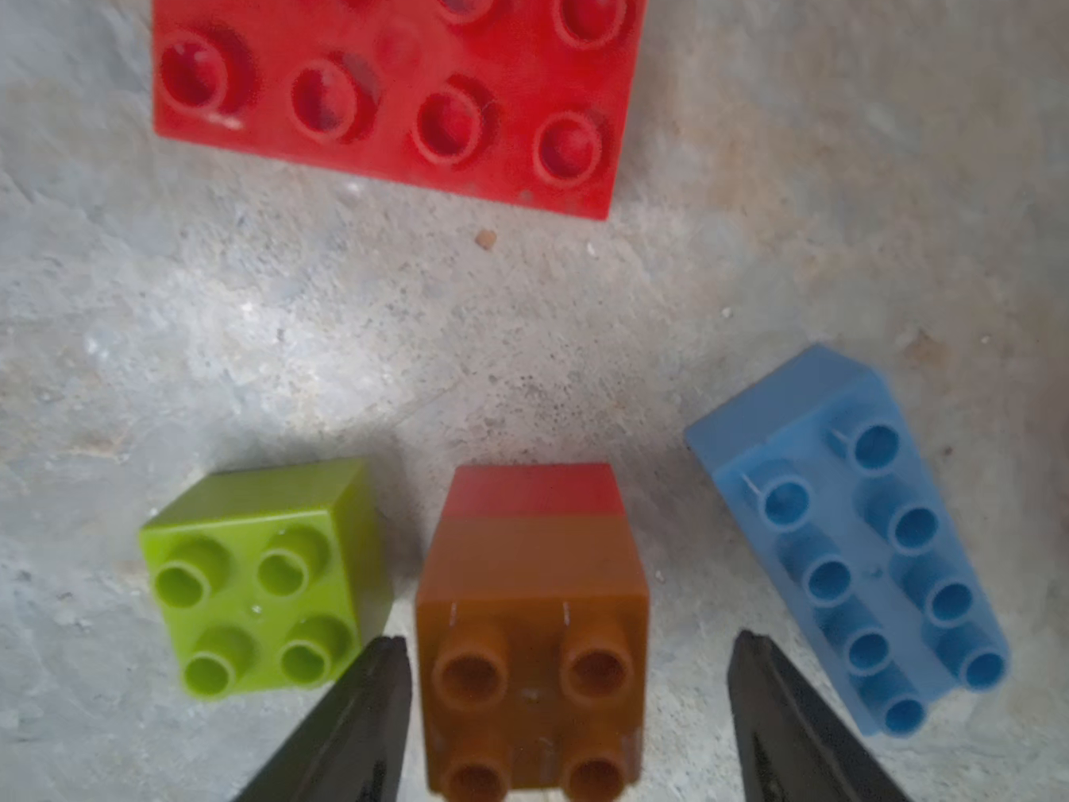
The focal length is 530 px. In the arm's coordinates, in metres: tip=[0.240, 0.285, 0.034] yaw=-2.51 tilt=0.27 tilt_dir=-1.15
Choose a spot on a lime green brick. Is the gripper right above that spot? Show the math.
Lime green brick: pixel (257, 574)
Where the gripper would land: (570, 659)
Gap right in the image: about -0.052 m
Gap up in the image: about 0.017 m
Image right, in the arm's axes = (cos(yaw), sin(yaw)) = (cos(-2.51), sin(-2.51)) = (-0.807, -0.590)
Image up, in the arm's axes = (-sin(yaw), cos(yaw)) = (0.590, -0.807)
Move = gap right * image right + gap up * image up = -0.052 * (-0.807, -0.590) + 0.017 * (0.590, -0.807) = (0.052, 0.017) m
Goal = tip + move = (0.240, 0.285) + (0.052, 0.017) = (0.292, 0.302) m
Distance to move = sqrt(0.052^2 + 0.017^2) = 0.055 m
Lined up (within 0.02 m)? 0.055 >= 0.02, so no
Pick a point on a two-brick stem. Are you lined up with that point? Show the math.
Two-brick stem: pixel (533, 592)
Where the gripper would land: (570, 659)
Gap right in the image: about -0.007 m
Gap up in the image: about 0.025 m
Image right, in the arm's axes = (cos(yaw), sin(yaw)) = (cos(-2.51), sin(-2.51)) = (-0.807, -0.590)
Image up, in the arm's axes = (-sin(yaw), cos(yaw)) = (0.590, -0.807)
Move = gap right * image right + gap up * image up = -0.007 * (-0.807, -0.590) + 0.025 * (0.590, -0.807) = (0.020, -0.016) m
Goal = tip + move = (0.240, 0.285) + (0.020, -0.016) = (0.260, 0.269) m
Distance to move = sqrt(0.020^2 + (-0.016)^2) = 0.026 m
Lined up (within 0.02 m)? 0.026 >= 0.02, so no
